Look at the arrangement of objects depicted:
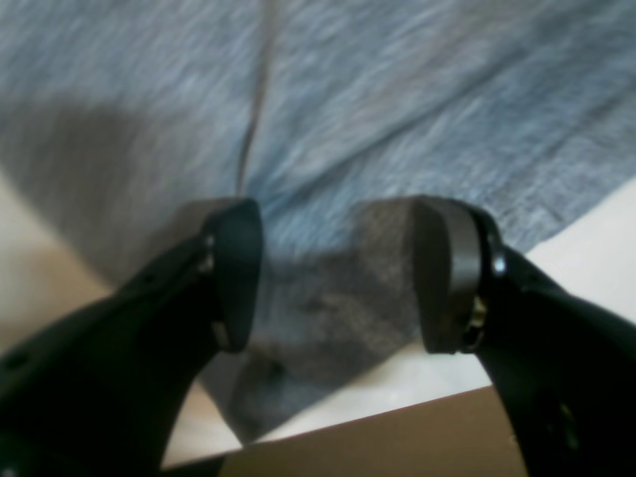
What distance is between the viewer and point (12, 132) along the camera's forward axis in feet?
0.40

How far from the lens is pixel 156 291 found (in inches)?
2.95

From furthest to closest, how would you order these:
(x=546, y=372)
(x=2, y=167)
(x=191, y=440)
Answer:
(x=191, y=440)
(x=2, y=167)
(x=546, y=372)

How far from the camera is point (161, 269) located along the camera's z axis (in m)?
0.08

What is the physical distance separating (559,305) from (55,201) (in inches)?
6.01

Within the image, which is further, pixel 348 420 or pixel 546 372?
pixel 348 420

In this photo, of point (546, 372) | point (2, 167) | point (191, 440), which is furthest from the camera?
point (191, 440)

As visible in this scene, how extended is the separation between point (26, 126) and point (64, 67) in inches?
0.99

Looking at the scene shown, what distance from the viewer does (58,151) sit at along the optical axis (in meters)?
0.12

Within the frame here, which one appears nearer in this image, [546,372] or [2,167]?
[546,372]

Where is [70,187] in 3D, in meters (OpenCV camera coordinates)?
(-0.083, -0.017, 0.127)

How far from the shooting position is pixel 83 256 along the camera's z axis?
138 mm

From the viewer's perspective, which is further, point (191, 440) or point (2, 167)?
point (191, 440)

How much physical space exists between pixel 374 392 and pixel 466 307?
0.266ft

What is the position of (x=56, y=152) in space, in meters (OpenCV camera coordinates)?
(-0.084, -0.028, 0.123)

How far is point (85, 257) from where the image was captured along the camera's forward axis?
13.8 cm

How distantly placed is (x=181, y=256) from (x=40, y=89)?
2.99 inches

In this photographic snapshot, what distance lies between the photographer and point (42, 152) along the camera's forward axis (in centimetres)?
12.4

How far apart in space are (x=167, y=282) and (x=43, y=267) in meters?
0.10

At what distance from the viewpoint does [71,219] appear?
0.13 metres

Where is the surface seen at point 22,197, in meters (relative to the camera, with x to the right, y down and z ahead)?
(-0.102, -0.014, 0.132)

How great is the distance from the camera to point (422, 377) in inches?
5.32

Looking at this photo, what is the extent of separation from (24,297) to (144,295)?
0.12m
